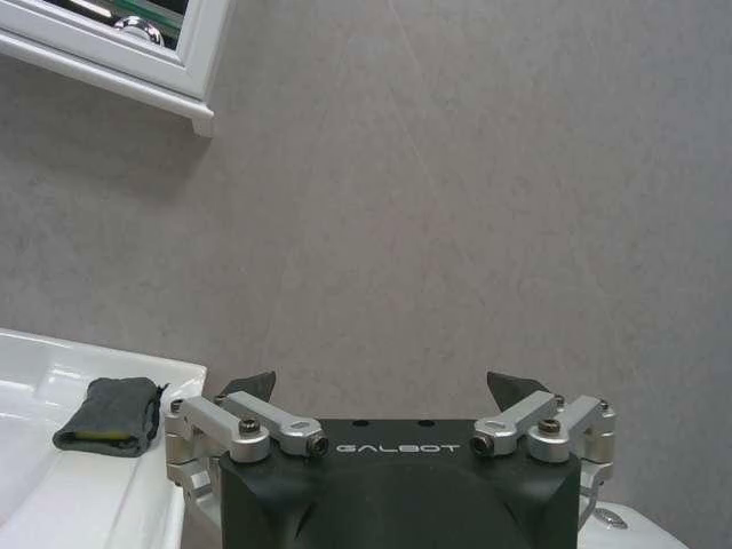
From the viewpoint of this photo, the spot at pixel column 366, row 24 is 28.2 inches away.
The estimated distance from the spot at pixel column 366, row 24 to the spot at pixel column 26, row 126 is 20.9 inches.
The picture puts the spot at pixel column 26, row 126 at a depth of 25.3 inches.
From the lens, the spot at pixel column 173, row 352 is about 28.3 inches away.
